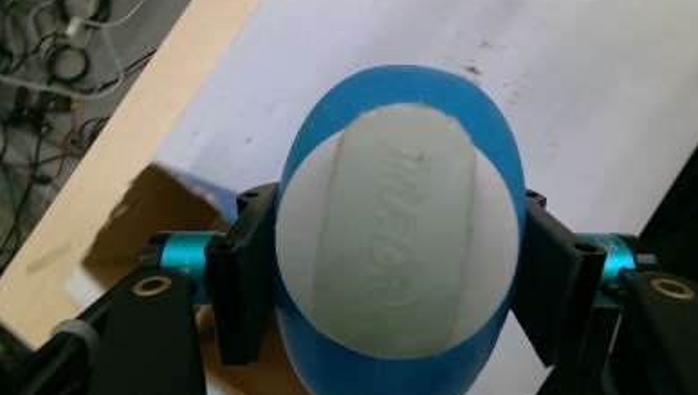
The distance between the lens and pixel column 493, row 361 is 0.403 m.
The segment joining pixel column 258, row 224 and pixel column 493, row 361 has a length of 0.396 m.
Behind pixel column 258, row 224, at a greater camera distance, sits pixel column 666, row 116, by 0.326 m.
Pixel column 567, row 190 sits 0.415 m from the camera.
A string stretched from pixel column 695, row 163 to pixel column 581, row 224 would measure 0.135 m.
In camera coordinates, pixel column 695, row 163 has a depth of 0.406 m.
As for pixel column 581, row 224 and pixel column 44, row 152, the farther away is pixel column 44, row 152.
